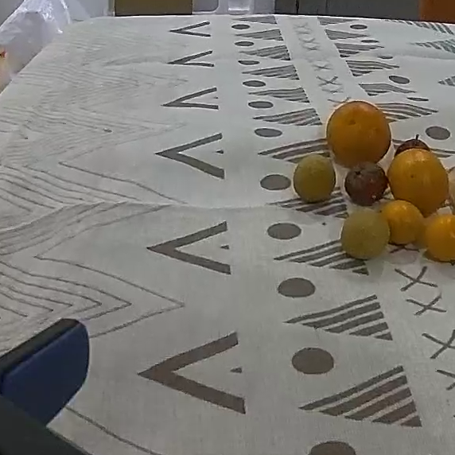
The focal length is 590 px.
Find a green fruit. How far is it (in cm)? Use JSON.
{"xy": [364, 235], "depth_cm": 30.8}
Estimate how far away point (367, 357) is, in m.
0.258
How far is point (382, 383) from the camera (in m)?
0.246
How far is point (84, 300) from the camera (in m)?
0.272
